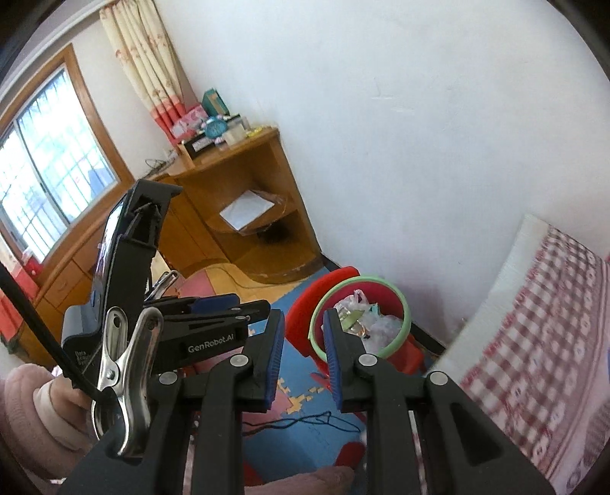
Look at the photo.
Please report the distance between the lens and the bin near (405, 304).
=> Its depth is about 50.2 cm.
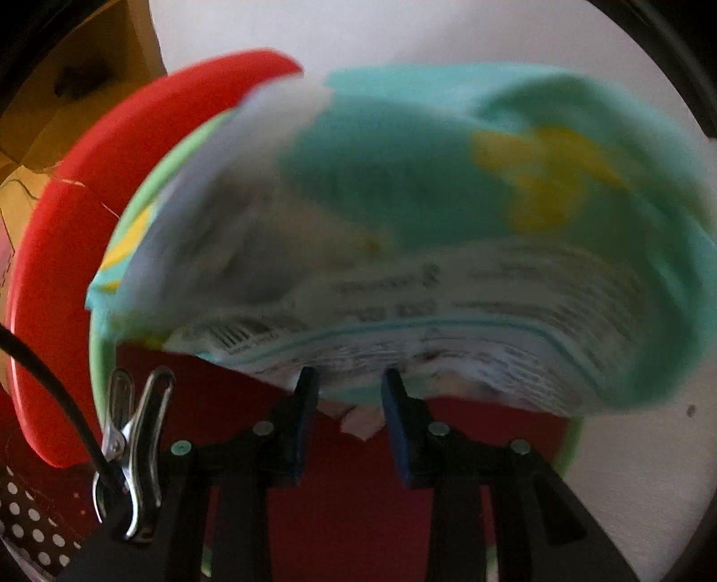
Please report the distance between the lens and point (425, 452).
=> Its depth is about 6.4 cm.
